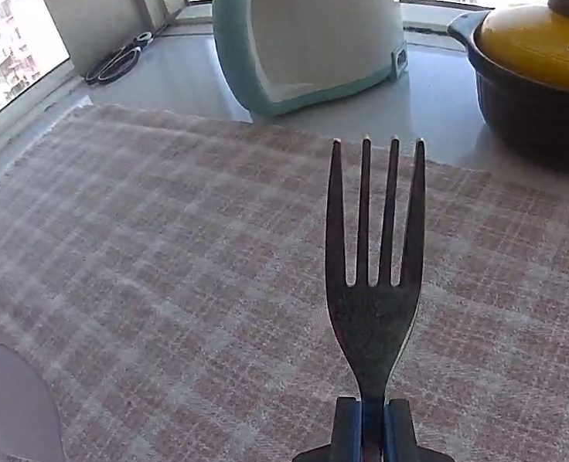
Is it the spot at pixel column 166, row 282 or the translucent plastic spoon located at column 25, row 405 that's farther from the camera? The spot at pixel column 166, row 282.
Report the depth value at the fork located at column 374, row 324. 13.1 cm.
Can you see whether the spot at pixel column 63, row 38 or the spot at pixel column 276, row 208 is farther from the camera? The spot at pixel column 63, row 38.
